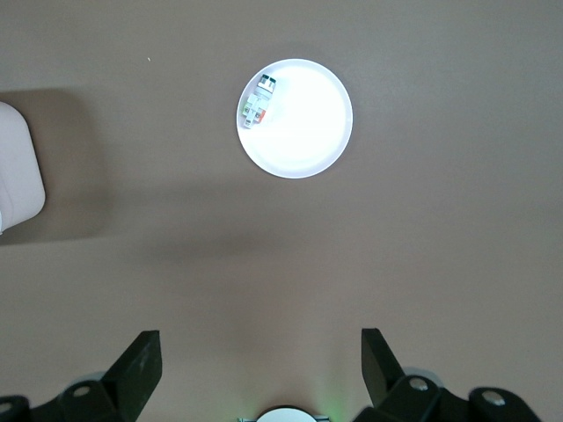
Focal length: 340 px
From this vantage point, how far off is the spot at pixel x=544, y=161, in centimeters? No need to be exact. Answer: 56 centimeters
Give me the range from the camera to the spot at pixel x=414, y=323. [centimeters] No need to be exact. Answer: 64 centimeters
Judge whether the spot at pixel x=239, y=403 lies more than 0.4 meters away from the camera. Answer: Yes
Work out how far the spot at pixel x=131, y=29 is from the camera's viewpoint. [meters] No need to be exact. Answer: 0.53 meters
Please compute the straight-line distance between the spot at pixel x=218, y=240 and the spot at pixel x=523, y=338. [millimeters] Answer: 604 millimeters
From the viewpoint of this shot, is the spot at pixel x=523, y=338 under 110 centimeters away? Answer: Yes
